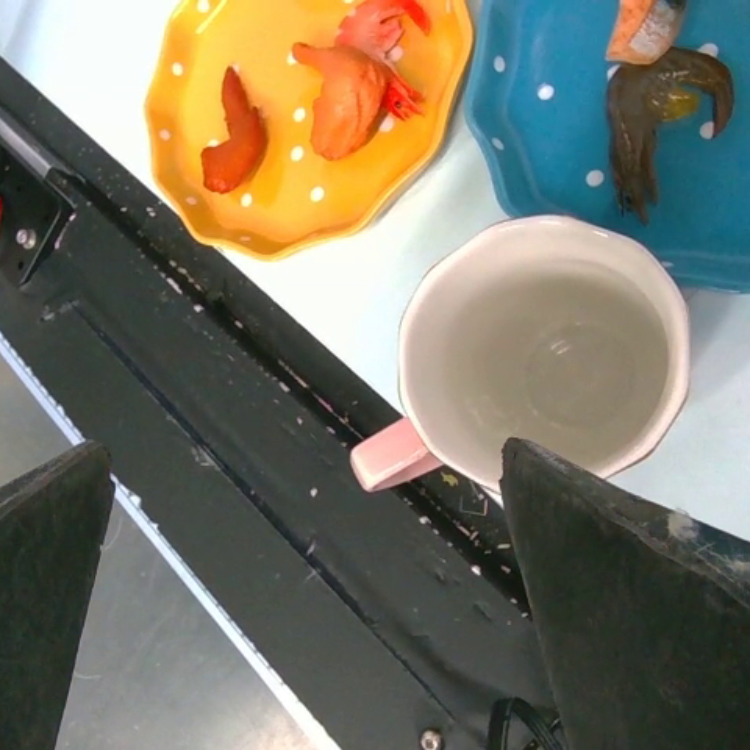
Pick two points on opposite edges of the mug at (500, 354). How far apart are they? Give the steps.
Physical size ≈ 8.1 cm
Opposite edges: (398, 351), (688, 362)
Apparent size = √((688 − 398)² + (362 − 351)²) = 290 px
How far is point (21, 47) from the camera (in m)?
0.510
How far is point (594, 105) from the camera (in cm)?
28.9
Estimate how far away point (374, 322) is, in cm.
34.7
